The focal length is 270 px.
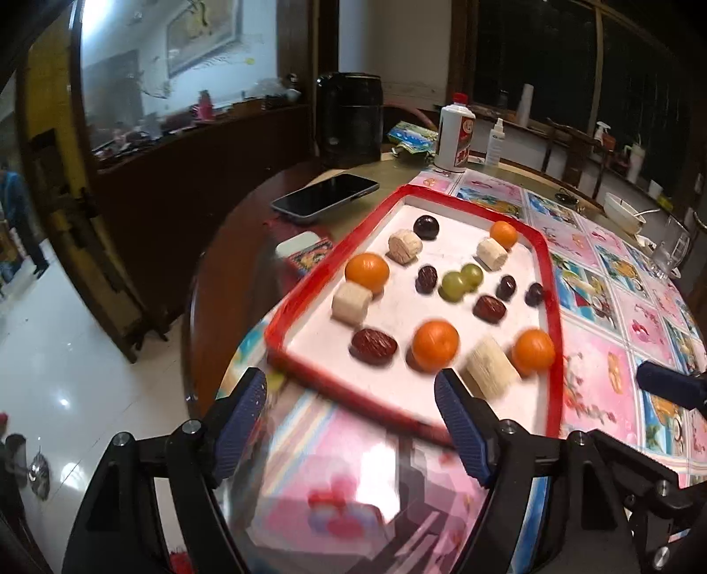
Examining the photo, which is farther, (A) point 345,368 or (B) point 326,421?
(A) point 345,368

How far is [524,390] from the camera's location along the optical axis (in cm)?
16.7

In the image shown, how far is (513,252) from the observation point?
0.296 meters

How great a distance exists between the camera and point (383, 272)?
0.213 meters

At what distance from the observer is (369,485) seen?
0.420 feet

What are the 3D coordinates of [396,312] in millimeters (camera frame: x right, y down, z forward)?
(37, 11, 218)

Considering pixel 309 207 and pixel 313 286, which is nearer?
pixel 313 286

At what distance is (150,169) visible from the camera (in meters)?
0.756

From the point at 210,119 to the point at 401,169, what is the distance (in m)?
1.093

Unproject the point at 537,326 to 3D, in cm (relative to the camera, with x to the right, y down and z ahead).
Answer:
(17.6, 2.6, 21.2)

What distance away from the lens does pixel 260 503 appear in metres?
0.116

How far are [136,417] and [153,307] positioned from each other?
0.511m

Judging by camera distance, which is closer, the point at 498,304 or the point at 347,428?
the point at 347,428

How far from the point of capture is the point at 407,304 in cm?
22.5

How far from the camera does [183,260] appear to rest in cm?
108.1

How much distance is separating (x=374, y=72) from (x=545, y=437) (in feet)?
6.755
